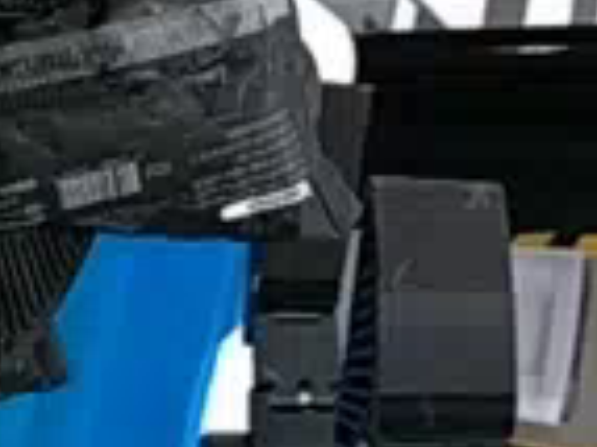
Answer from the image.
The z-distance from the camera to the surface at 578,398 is 240 cm.
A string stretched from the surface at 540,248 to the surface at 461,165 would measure 88 cm.
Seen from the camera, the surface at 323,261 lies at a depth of 28 cm.
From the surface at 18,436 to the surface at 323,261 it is 31 cm.
